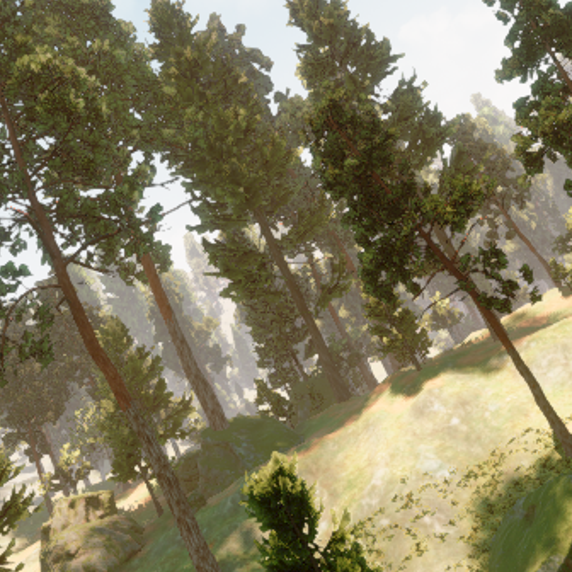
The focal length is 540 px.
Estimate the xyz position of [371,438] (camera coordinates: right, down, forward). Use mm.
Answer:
(6006, 10596, 43263)

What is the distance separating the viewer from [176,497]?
36392mm

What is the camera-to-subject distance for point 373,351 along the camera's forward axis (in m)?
78.3

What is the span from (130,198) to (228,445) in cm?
2510

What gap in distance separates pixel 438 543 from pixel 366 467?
8.29 m

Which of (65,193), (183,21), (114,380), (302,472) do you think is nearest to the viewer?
(114,380)

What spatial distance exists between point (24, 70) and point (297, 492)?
3750 centimetres

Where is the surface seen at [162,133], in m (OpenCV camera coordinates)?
(-12.17, -15.06, 50.71)

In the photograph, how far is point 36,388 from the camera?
71182 mm

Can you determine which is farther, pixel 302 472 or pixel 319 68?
pixel 319 68

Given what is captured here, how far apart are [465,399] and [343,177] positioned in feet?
64.4

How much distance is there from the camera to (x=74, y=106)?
1373 inches

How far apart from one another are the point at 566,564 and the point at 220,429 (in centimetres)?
3327

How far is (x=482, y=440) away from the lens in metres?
38.1

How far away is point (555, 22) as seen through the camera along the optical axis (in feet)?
95.1

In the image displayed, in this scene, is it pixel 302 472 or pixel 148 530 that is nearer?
pixel 302 472

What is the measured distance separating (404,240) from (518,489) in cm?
1547

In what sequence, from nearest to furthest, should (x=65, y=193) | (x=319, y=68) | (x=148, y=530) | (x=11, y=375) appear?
(x=65, y=193)
(x=148, y=530)
(x=319, y=68)
(x=11, y=375)

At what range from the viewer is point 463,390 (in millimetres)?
42043

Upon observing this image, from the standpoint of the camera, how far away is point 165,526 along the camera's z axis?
161 ft

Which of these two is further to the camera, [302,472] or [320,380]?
[320,380]

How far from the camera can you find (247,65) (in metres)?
70.3

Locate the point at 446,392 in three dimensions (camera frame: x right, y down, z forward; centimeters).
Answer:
(1139, 717, 4276)
